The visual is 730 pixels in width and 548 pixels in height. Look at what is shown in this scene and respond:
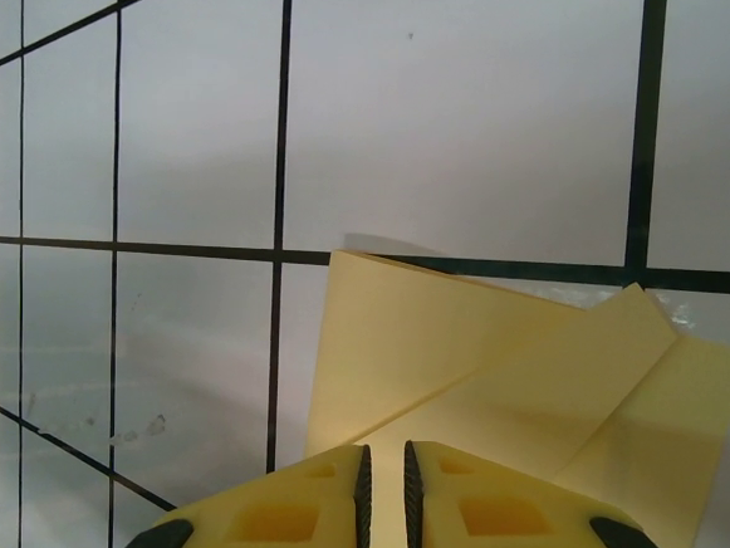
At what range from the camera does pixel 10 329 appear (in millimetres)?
284

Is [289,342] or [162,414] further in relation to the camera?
[162,414]

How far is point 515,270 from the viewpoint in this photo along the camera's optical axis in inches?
4.33

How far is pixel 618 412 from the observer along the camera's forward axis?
9.7 centimetres

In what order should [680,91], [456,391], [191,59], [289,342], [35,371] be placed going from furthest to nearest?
1. [35,371]
2. [191,59]
3. [289,342]
4. [456,391]
5. [680,91]

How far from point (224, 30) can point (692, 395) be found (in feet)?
0.560

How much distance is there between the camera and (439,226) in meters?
0.121

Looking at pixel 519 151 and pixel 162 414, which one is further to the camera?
pixel 162 414

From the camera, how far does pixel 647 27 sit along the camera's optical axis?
0.309 feet

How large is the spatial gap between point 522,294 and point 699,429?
0.042 m

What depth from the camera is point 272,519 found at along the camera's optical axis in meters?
0.068

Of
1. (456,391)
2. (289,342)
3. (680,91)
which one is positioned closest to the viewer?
(680,91)

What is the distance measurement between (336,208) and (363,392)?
0.052m

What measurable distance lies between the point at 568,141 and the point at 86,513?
259mm

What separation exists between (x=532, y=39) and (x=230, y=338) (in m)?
0.125

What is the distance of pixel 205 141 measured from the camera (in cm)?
17.6

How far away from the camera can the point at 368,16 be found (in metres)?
0.134

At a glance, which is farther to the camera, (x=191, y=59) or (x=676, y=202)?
(x=191, y=59)

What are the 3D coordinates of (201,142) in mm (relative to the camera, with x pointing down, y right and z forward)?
(-46, -58, 177)

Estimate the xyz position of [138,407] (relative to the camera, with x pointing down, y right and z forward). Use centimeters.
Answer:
(5.5, -9.3, 20.4)

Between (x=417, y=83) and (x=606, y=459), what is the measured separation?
0.316 feet

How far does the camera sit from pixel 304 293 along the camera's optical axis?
148mm

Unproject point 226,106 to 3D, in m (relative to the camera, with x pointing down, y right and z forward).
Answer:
(-0.056, -0.046, 0.169)
